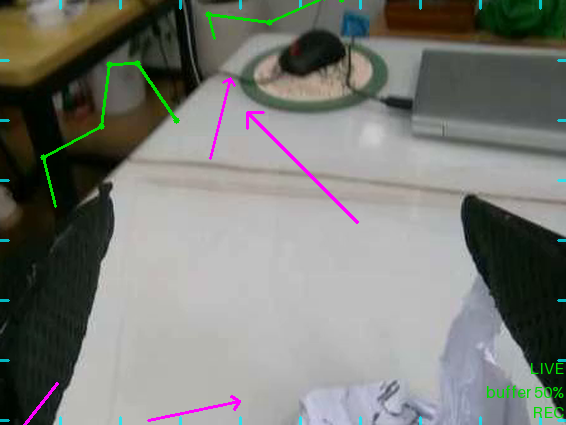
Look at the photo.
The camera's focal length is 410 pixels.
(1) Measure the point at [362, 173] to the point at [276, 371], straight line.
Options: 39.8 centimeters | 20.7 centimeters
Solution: 20.7 centimeters
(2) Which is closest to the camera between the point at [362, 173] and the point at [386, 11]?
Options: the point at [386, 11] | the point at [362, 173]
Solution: the point at [362, 173]
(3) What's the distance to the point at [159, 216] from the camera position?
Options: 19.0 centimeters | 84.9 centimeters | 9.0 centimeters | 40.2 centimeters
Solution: 40.2 centimeters
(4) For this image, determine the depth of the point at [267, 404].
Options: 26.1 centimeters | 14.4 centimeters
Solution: 26.1 centimeters
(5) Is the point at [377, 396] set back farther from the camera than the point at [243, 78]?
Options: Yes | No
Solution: No
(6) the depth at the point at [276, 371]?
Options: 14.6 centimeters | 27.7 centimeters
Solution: 27.7 centimeters
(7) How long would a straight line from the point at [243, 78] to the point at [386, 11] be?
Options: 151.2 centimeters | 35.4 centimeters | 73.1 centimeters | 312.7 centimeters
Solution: 151.2 centimeters
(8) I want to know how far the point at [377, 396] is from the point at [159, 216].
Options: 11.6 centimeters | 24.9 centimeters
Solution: 24.9 centimeters
